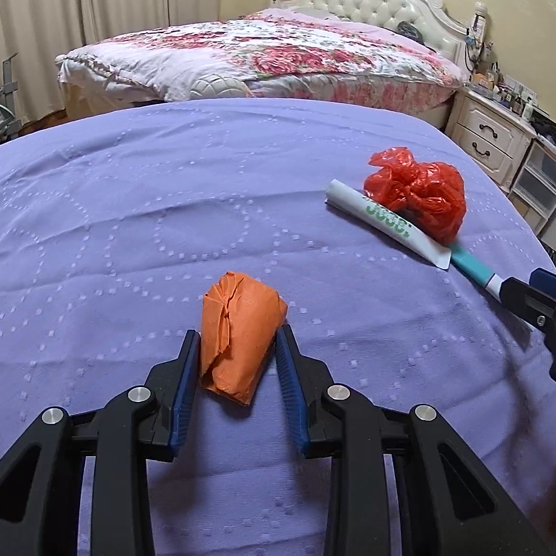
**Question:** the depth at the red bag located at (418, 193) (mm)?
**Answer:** 161 millimetres

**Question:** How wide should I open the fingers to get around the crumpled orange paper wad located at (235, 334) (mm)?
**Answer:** 30 millimetres

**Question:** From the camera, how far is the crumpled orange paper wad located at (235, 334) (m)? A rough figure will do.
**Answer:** 0.11 metres

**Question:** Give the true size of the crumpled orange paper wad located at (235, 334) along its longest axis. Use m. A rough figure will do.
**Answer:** 0.05 metres

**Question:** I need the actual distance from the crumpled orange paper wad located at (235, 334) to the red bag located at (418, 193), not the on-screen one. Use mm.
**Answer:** 147 millimetres

